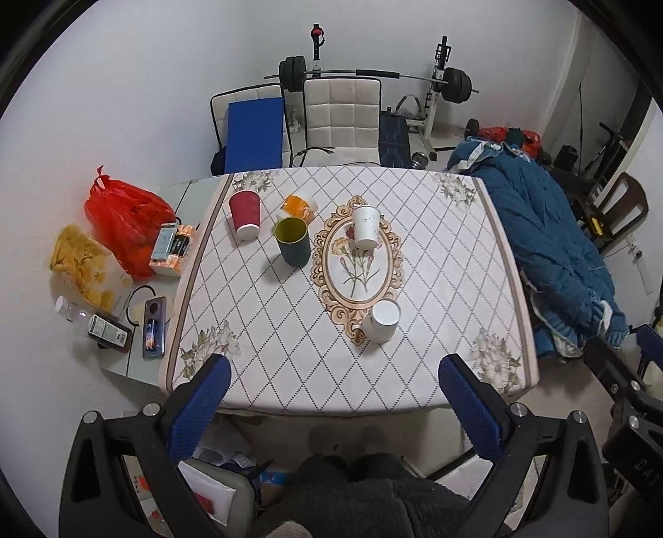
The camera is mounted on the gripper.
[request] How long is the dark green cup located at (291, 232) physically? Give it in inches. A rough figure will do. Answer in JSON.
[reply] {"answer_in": 4}
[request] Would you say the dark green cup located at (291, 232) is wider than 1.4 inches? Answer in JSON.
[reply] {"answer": true}
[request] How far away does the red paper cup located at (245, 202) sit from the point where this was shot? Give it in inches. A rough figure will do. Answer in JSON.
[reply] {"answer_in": 23}
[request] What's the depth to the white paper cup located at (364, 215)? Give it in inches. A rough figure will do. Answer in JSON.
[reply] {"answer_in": 22}
